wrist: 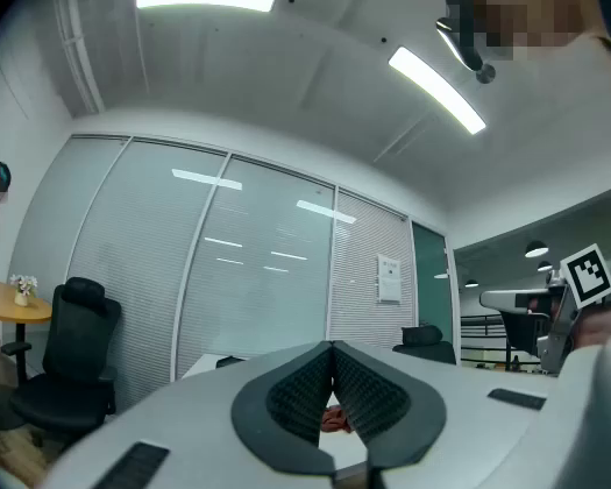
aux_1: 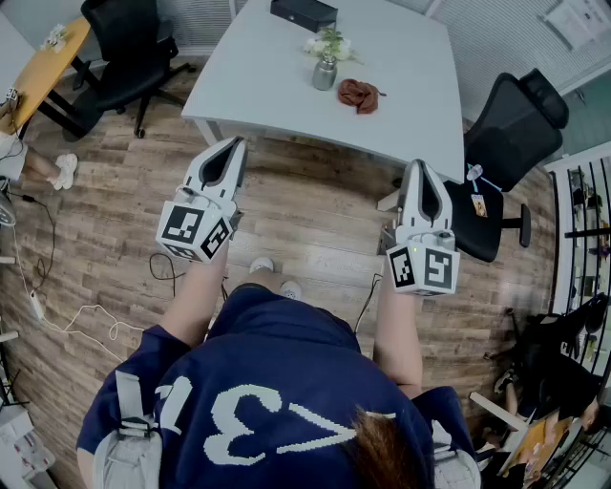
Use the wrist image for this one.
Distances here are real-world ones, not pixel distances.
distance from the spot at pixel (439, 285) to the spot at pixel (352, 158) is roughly two hundred twelve centimetres
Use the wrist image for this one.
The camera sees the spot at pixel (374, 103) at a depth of one hundred ninety-one centimetres.
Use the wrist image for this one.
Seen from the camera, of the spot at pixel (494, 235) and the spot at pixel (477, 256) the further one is the spot at pixel (477, 256).
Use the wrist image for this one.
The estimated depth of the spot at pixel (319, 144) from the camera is one hundred ninety-seven centimetres.
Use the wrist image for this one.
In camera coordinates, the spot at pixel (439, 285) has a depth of one hundred ninety-eight centimetres.
